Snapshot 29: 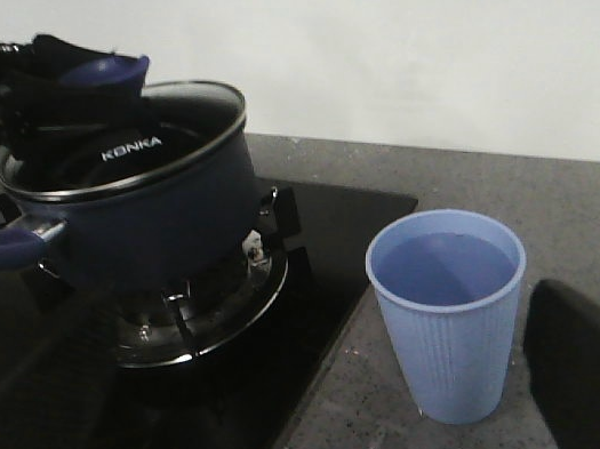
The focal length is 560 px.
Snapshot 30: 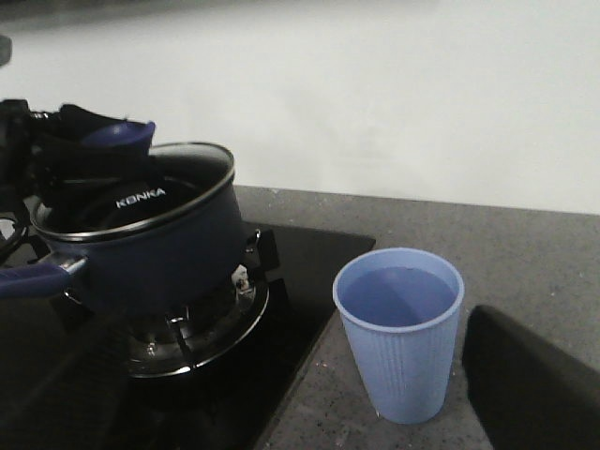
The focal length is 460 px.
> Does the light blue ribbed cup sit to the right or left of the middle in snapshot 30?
Right
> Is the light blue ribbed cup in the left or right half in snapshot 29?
Right
